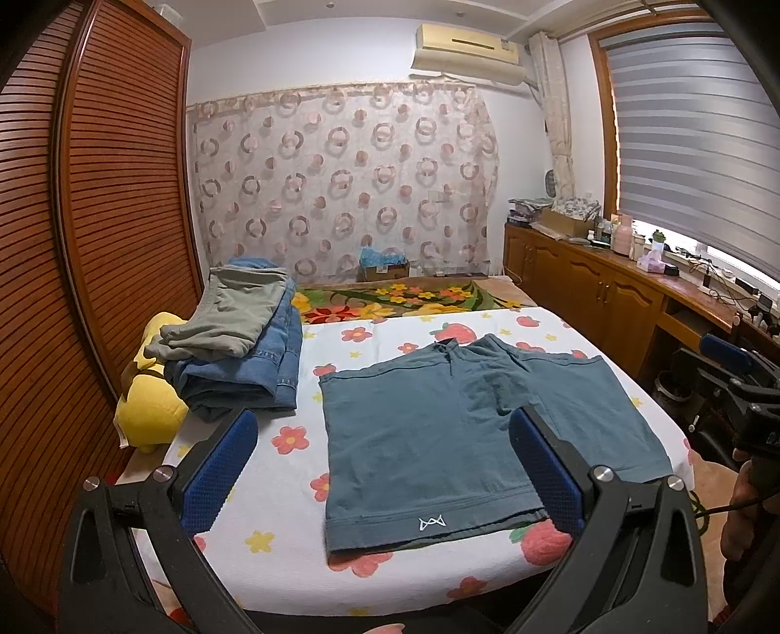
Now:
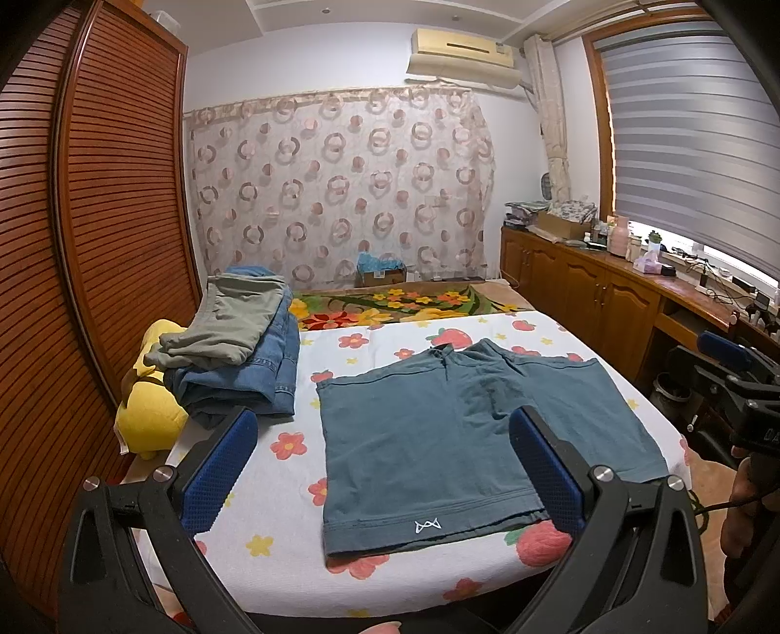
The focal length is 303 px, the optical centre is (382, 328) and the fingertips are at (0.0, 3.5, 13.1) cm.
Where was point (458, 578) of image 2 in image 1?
[462, 576]
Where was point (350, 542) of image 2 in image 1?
[353, 539]
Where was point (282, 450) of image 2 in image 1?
[284, 445]
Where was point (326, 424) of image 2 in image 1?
[329, 418]
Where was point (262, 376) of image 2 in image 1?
[264, 369]
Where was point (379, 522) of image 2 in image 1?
[382, 518]
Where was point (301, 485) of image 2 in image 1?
[302, 480]
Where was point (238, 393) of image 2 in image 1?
[239, 386]
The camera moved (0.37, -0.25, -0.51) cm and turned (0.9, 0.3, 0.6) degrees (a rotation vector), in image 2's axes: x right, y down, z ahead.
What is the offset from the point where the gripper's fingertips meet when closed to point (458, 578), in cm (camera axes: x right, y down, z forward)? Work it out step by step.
In image 1: (462, 576)
Lens distortion: too large to triangulate
Depth by eye: about 17.6 cm
Right of the camera: about 6.1 cm
Down from the camera: about 20.1 cm
Offset = (right, down, depth) - fingertips = (6.1, 20.1, 17.6) - (0.0, 3.5, 13.1) = (6.1, 16.6, 4.5) cm
Between the fingers? no
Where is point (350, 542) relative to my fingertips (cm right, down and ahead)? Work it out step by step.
In image 1: (353, 539)
Lens distortion: too large to triangulate
Depth by eye: about 20.1 cm
Right of the camera: about -2.6 cm
Down from the camera: about 17.4 cm
Offset = (right, down, depth) - fingertips = (-2.6, 17.4, 20.1) - (0.0, 3.5, 13.1) = (-2.6, 13.9, 7.0) cm
Between the fingers? no
